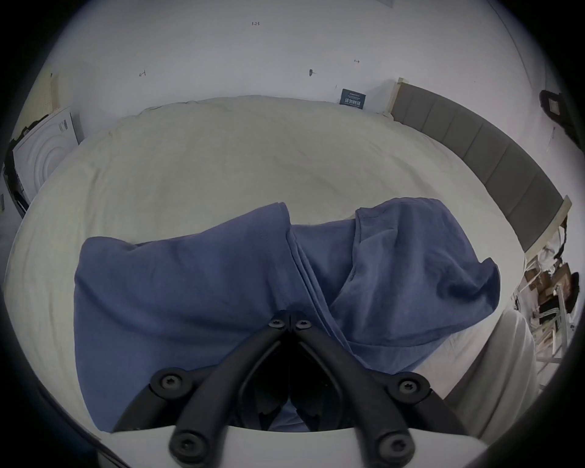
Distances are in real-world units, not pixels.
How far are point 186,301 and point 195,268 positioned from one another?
23mm

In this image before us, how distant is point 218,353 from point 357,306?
0.103 m

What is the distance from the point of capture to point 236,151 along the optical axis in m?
0.246

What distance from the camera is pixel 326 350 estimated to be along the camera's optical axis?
0.207 ft

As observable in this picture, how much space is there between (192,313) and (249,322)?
0.039m

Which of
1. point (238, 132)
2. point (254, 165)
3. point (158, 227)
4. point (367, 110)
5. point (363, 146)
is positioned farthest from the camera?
point (367, 110)

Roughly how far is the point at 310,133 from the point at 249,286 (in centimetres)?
34.9

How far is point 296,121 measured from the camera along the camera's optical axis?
39.1 centimetres

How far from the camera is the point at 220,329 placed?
0.326ft

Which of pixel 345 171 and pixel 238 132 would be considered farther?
pixel 238 132

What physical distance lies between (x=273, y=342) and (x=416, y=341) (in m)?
0.122

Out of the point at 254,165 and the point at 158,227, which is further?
the point at 254,165

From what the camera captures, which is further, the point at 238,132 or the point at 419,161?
the point at 419,161

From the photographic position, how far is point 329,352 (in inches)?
2.42

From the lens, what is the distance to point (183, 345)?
87mm

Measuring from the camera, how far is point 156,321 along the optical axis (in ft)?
0.282

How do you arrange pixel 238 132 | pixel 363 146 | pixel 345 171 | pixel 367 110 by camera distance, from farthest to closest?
pixel 367 110, pixel 363 146, pixel 238 132, pixel 345 171

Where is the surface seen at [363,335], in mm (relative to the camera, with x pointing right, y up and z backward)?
(52, -75, -108)

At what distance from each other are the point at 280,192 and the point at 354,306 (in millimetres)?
142

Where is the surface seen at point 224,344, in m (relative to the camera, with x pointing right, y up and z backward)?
(-0.045, -0.073, -0.095)

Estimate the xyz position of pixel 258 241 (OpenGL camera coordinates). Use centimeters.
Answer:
(-2.4, -0.5, -12.0)

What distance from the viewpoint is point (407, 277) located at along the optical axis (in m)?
0.122

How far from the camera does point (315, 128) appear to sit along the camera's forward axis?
37.1cm
